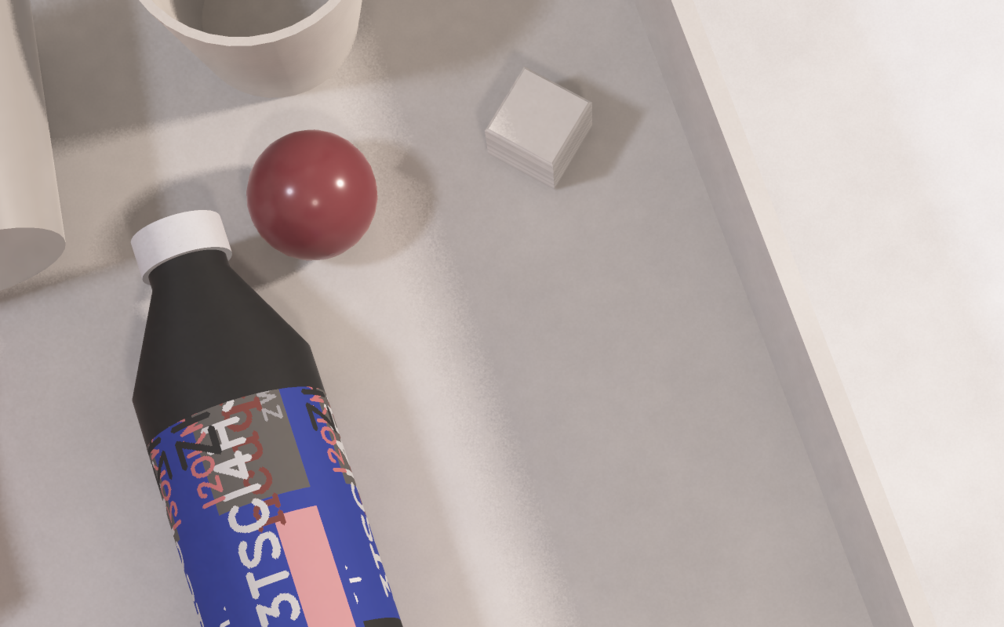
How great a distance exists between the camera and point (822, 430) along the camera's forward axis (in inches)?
28.64

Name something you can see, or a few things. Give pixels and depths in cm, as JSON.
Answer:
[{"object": "ball", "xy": [311, 194], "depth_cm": 75.7}, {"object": "bottle", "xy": [247, 447], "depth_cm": 71.9}]

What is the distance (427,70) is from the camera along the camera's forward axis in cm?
81.1

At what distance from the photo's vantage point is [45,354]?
790mm

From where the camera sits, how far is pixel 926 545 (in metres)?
0.766

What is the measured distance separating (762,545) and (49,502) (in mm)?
232

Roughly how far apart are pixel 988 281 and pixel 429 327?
0.186 metres

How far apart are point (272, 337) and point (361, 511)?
61 mm

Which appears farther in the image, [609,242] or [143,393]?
[609,242]

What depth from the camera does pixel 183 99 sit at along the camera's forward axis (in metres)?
0.811

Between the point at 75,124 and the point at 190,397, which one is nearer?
the point at 190,397

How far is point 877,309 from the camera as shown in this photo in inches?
30.96

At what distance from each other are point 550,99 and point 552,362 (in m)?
0.086

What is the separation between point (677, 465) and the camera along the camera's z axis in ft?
2.535

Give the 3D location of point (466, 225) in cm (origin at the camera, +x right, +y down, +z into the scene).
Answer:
(-1.2, -3.0, 79.6)

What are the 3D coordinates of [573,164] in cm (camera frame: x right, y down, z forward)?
(2.4, -5.0, 80.0)

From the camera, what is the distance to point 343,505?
727 mm
